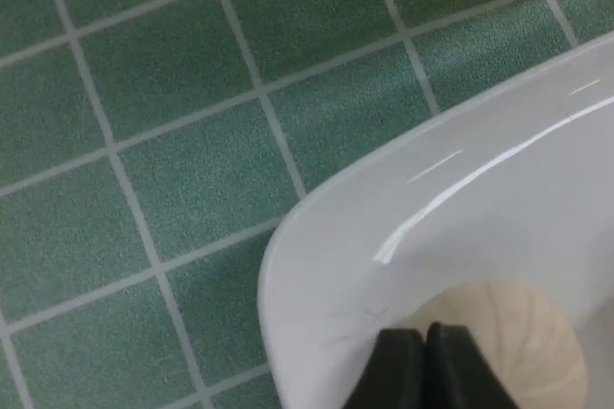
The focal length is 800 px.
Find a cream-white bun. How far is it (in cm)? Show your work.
Location: (533, 349)
Endpoints: (445, 291), (585, 401)
Apparent span = √((585 − 445)² + (401 − 291)²) = 178 px
Actual span ≈ 4.7 cm
Distance from the camera = focal length × actual span ÷ apparent span = 800 × 4.7 ÷ 178 = 21.1 cm
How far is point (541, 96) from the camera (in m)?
0.238
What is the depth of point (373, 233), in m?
0.232
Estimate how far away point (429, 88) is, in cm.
25.1
